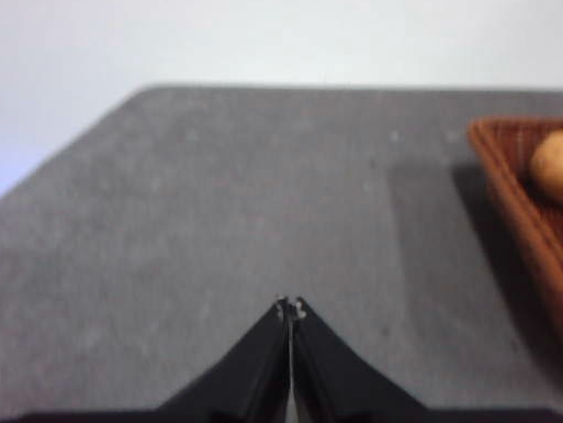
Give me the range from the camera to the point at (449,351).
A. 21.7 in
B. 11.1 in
B
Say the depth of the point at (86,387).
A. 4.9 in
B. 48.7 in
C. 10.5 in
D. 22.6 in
C
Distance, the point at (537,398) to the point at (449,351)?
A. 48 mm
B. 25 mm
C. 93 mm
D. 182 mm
A
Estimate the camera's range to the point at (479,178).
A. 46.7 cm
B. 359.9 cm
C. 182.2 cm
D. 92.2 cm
A
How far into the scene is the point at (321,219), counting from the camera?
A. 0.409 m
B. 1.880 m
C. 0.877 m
A
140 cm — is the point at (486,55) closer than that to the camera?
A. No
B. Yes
B
